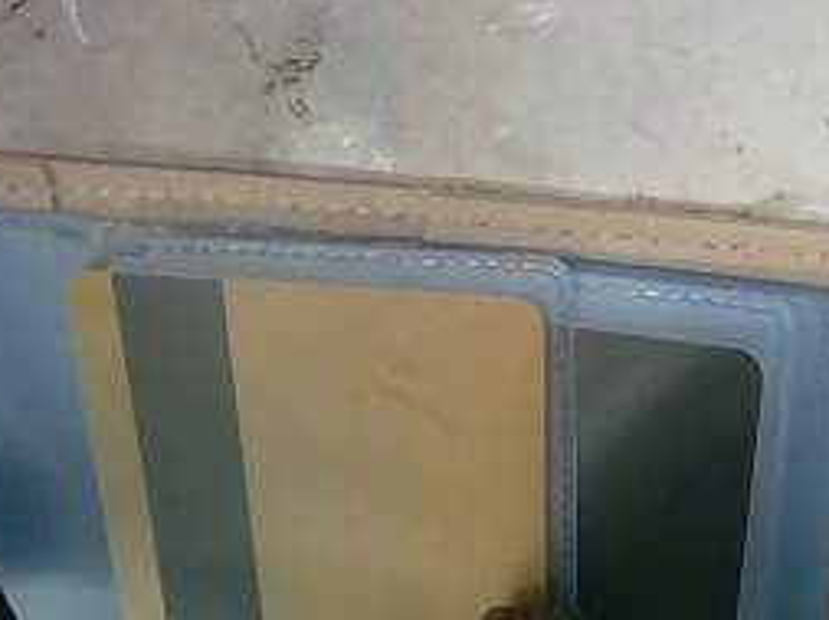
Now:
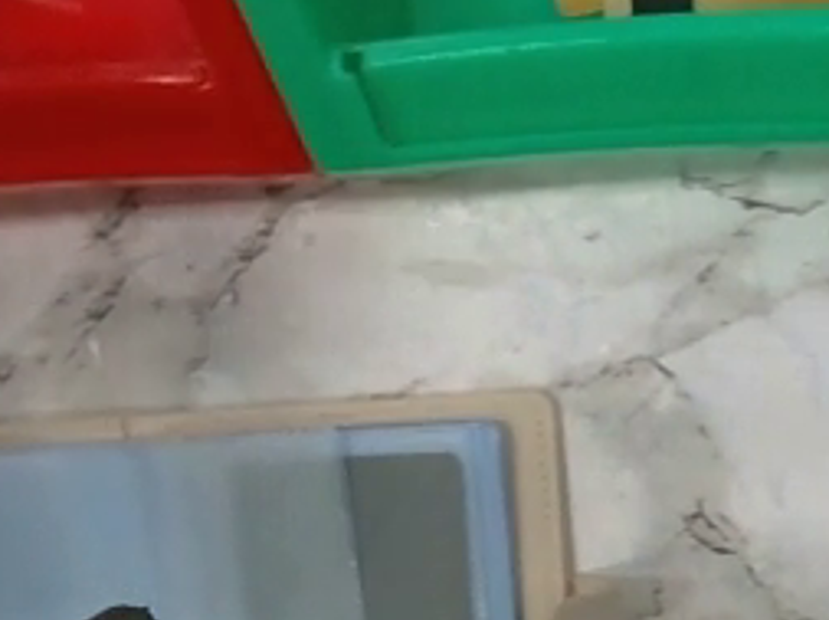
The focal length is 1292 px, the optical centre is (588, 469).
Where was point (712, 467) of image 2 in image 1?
out of view
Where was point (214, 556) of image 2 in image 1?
[310, 468]
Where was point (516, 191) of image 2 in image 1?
out of view
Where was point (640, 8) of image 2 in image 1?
out of view
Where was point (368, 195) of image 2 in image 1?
out of view
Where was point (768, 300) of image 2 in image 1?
out of view
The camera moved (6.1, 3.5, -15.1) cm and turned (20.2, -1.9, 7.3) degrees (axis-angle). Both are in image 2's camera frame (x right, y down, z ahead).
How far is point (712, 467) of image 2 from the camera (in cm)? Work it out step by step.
Same point in image 1: out of view, so can't triangulate
Depth ≈ 27.2 cm
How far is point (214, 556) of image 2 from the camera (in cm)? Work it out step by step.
Same point in image 1: (310, 468)
Lens distortion: small
Without the rotation = (310, 468) rotated by (-20.2, 1.9, -7.3) degrees = (370, 977)
Shift in y = 977 − 556 = 421 px
Pixels from centre = 977 − 469 = 508 px
Depth = (focal length × move down − pixels from centre × move ahead) / shift = (1292 × 3.5 − 508 × (-15.1)) / 421 = (4522 − (-7670.8)) / 421 = 12192.8 / 421 = 29.0 cm
